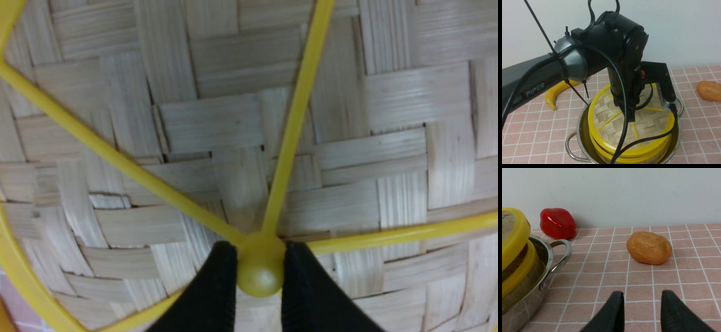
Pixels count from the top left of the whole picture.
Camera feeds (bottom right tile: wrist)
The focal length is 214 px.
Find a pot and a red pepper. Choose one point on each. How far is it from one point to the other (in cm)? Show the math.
Pot: pixel (538, 294), depth ≈ 31.0 cm
Red pepper: pixel (556, 223), depth ≈ 52.0 cm
Offset across the image ≈ 13.8 cm
Depth offset = 52.0 − 31.0 = 21.0 cm
Total distance = √(offset across the image² + depth offset²) = √(13.8² + 21.0²) = 25.1 cm
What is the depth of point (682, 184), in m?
0.526
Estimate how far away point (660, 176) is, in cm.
51.9
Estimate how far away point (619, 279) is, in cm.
39.6
